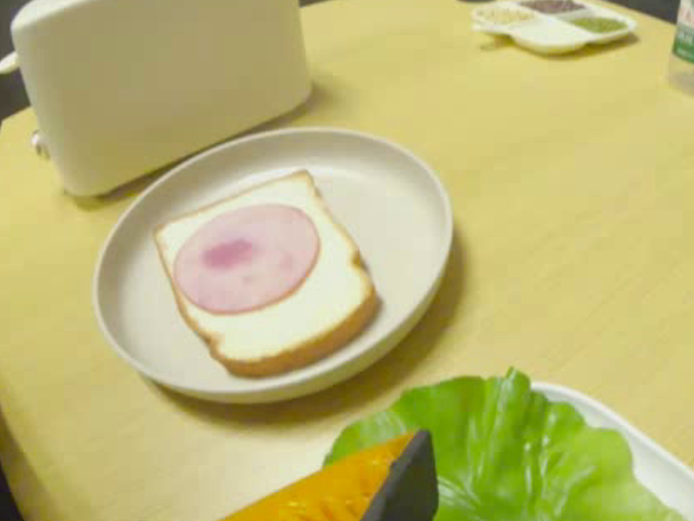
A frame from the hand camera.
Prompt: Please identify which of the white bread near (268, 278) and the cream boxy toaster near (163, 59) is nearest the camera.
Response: the white bread

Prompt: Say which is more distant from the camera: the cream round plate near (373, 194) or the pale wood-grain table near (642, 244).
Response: the cream round plate

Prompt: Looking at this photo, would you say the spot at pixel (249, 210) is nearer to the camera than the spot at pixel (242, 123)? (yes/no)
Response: yes

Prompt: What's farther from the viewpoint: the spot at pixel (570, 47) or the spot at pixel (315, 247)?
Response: the spot at pixel (570, 47)

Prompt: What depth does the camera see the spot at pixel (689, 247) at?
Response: 278 millimeters

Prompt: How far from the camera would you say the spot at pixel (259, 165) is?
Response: 372 millimeters

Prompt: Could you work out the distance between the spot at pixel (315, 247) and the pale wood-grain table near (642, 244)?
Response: 189 millimeters

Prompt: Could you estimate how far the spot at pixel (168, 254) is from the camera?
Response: 310 millimeters

